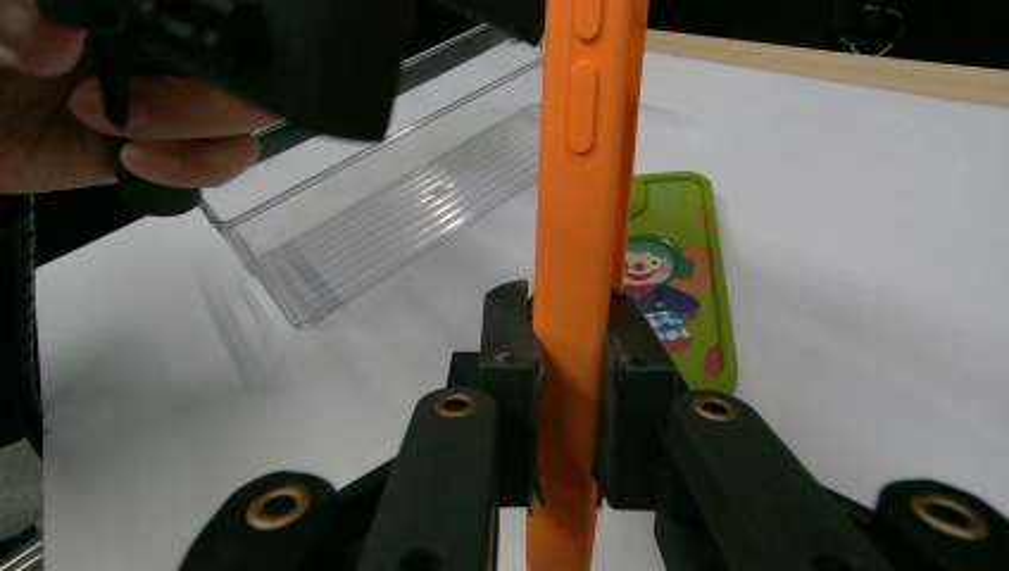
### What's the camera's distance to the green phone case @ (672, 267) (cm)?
24 cm

